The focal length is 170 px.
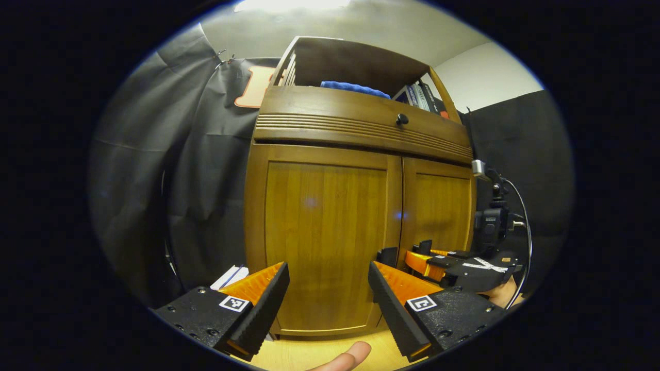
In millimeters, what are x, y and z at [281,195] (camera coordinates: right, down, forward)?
(-71, 12, 241)

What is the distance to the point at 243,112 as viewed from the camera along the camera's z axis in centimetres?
54.5

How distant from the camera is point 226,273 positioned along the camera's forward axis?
11.34 inches

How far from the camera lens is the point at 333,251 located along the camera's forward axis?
0.25 metres

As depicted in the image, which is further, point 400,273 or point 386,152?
point 386,152

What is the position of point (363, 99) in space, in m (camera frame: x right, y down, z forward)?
(0.070, -0.204, 0.285)

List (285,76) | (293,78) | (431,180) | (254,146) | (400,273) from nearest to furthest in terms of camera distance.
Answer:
(400,273) < (254,146) < (431,180) < (285,76) < (293,78)

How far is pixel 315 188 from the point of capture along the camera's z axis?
0.25 metres

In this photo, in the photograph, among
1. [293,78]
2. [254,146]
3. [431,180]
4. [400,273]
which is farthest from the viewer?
[293,78]

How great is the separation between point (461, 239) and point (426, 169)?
23.4 cm

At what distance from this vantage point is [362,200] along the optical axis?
26.3cm

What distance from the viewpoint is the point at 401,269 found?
0.26 metres

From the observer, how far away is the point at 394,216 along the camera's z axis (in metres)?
0.27

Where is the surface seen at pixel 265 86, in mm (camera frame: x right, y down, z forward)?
(-284, -519, 570)

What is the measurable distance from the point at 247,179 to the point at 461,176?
454mm

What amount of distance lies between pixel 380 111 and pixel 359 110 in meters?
0.05

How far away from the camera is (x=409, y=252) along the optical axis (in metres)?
0.26

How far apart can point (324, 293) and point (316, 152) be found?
0.925ft

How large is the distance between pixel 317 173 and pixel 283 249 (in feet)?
0.48

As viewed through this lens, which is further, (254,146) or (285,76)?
(285,76)

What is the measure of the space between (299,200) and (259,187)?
65 millimetres

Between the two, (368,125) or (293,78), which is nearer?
(368,125)

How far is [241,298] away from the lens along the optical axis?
73mm
